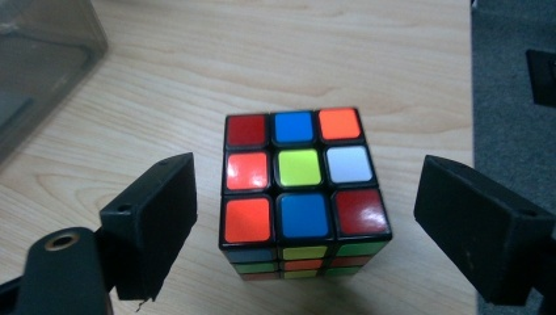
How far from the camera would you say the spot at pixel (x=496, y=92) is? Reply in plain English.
101.4 cm or so.

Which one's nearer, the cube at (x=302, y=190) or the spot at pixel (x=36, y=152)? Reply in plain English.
That would be the cube at (x=302, y=190).

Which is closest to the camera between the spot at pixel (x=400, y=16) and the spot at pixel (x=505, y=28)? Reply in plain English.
That's the spot at pixel (x=400, y=16).

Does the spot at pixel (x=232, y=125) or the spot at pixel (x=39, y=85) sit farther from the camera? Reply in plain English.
It would be the spot at pixel (x=39, y=85).

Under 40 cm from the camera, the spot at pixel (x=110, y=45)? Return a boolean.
true

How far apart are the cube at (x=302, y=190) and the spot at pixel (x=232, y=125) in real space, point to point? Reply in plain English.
~3.6 cm

